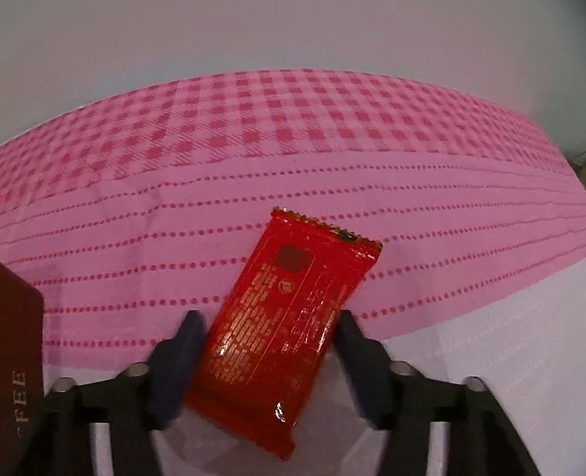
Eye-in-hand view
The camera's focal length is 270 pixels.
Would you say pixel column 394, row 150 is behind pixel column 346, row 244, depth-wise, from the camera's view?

Yes.

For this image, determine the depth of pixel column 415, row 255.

15.7 cm.

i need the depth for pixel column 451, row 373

11.7 cm.

